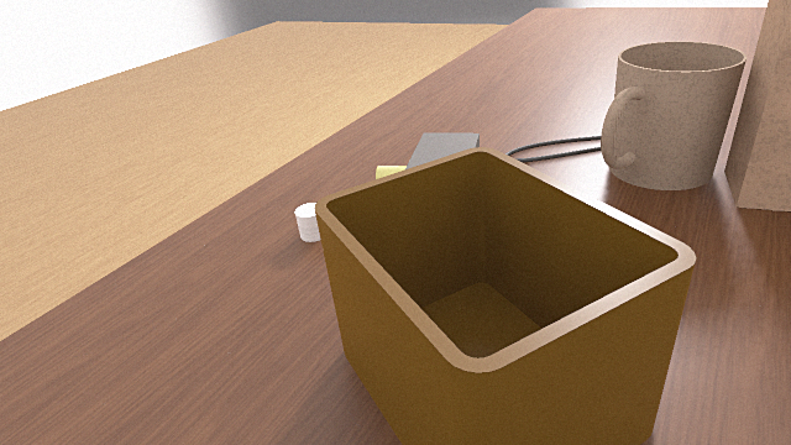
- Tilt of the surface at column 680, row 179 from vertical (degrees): 2°
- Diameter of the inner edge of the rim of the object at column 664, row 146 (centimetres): 8.8 centimetres
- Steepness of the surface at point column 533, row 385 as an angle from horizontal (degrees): 90°
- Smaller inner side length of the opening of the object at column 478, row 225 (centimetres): 10.0 centimetres
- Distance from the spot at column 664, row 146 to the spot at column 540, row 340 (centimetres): 31.6 centimetres
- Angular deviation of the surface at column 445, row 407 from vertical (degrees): 0°
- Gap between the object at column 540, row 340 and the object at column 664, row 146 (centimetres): 14.8 centimetres
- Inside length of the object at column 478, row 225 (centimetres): 13.0 centimetres
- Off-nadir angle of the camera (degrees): 59°
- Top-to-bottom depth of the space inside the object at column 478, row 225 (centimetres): 9.5 centimetres
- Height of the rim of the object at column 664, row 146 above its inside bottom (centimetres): 9.8 centimetres
